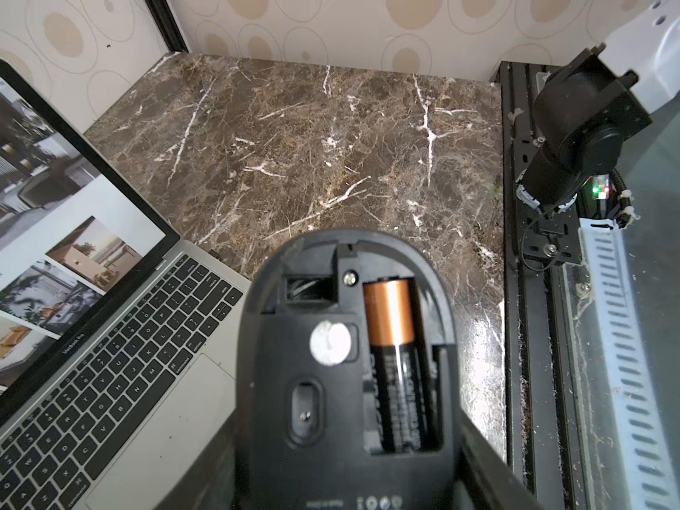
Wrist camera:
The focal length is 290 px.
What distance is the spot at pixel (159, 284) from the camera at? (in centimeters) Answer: 34.3
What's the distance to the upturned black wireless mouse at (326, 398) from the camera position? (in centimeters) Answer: 6.8
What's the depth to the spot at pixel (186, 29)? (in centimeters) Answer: 66.9
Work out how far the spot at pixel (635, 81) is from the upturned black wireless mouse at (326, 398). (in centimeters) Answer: 34.4
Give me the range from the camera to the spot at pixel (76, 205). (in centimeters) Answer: 28.4
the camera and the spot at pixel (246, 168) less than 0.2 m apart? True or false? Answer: False
